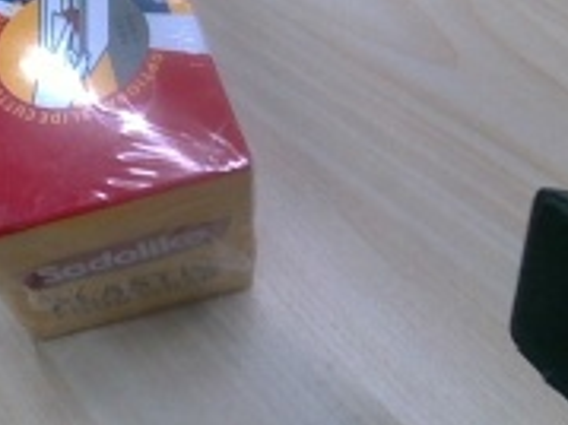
Give me the range from the camera to the spot at pixel (334, 80).
a) 19.2 cm
b) 66.3 cm
c) 10.3 cm
d) 35.7 cm
a)
What is the depth value of the spot at pixel (312, 236)?
a) 26.2 cm
b) 16.9 cm
b)
How far is the spot at pixel (312, 236) located from the spot at pixel (525, 312)?
a) 7.1 cm
b) 3.7 cm
a)
Report the depth value at the spot at pixel (525, 312).
a) 6.4 cm
b) 10.4 cm
b)
How far from the spot at pixel (442, 125) is the spot at pixel (293, 268)?
a) 5.7 cm
b) 8.7 cm
c) 20.7 cm
d) 13.4 cm
a)
